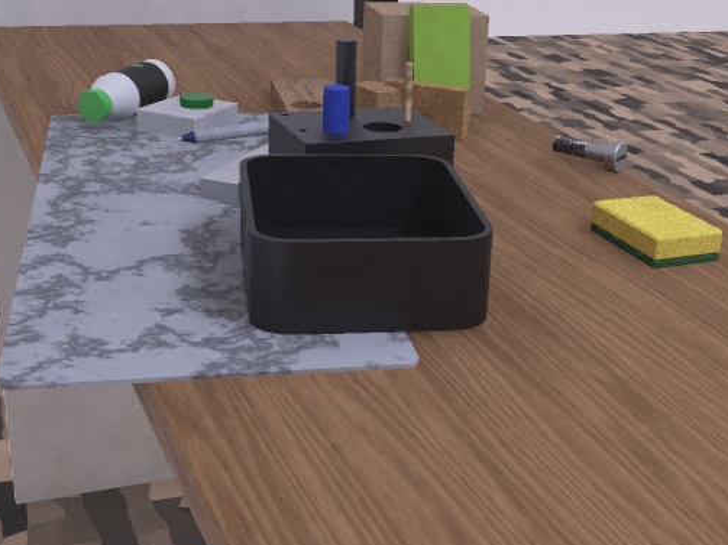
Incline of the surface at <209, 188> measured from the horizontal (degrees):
89
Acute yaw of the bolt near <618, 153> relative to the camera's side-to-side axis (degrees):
38
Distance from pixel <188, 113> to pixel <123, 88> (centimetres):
7
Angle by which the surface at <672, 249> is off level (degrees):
89
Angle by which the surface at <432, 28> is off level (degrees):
79
